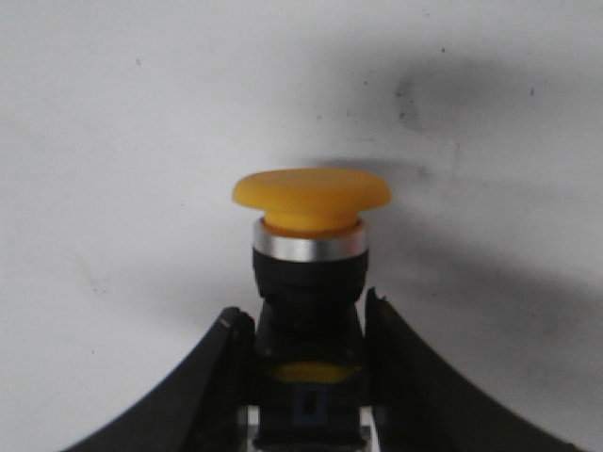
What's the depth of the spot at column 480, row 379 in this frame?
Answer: 16.7 cm.
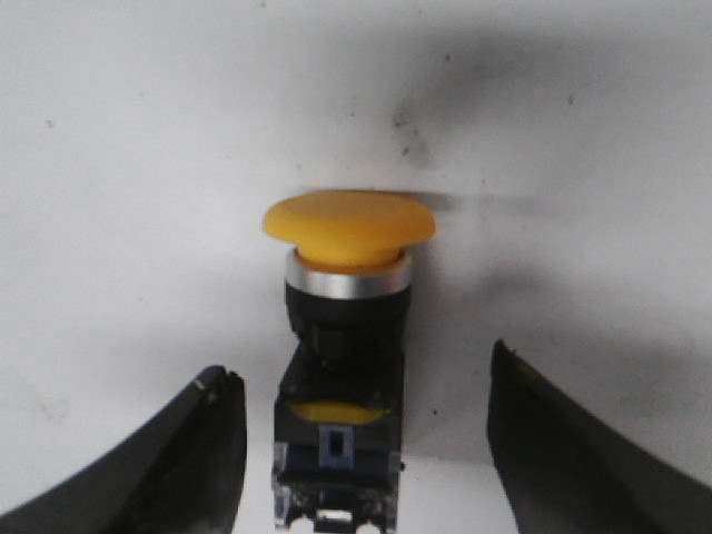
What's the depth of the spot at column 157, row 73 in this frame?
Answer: 13.7 cm.
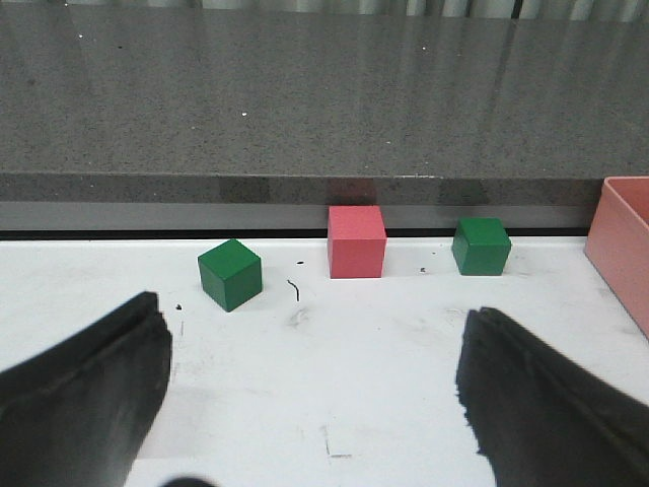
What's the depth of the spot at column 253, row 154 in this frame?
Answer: 60.0 cm.
